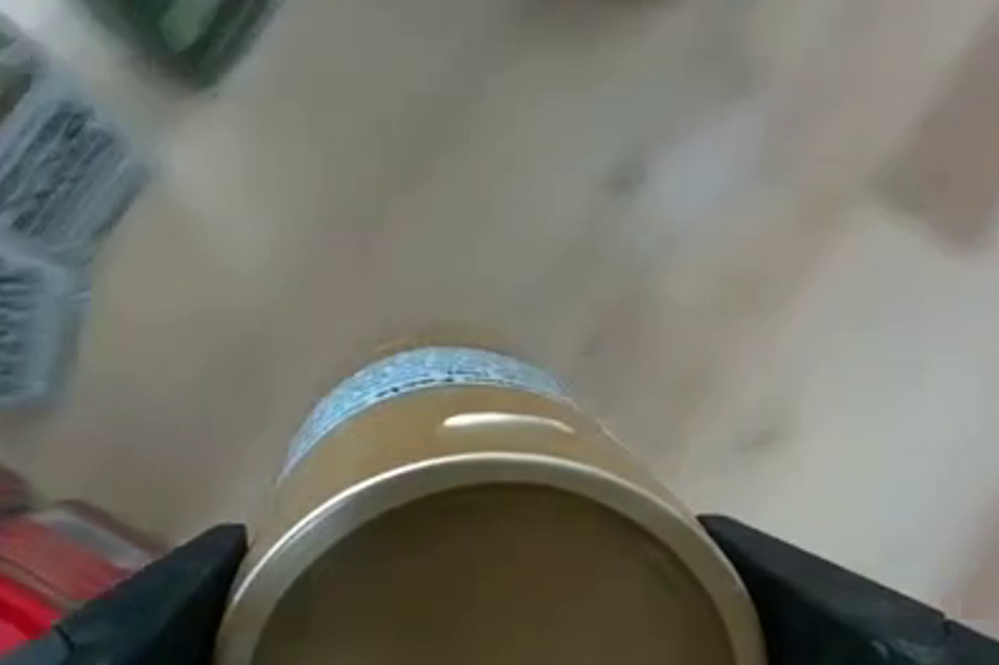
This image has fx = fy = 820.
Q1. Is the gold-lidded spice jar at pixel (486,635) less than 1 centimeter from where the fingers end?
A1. no

